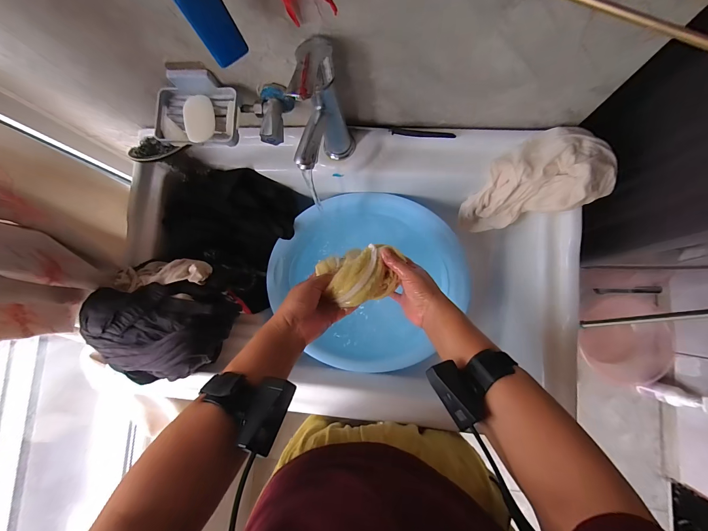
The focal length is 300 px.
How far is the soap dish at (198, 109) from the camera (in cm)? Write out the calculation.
Edge pixels: (156, 110), (239, 110)
True span ≈ 12.4 cm
Span in pixels = 239 − 156 = 83 px
Distance = focal length × true span ÷ span in pixels = 300 × 12.4 ÷ 83 = 44.8 cm
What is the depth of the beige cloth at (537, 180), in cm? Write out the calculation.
Edge pixels: (459, 208), (617, 164)
True span ≈ 30.1 cm
Span in pixels = √((617 − 459)² + (208 − 164)²) = 164 px
Distance = focal length × true span ÷ span in pixels = 300 × 30.1 ÷ 164 = 55.1 cm
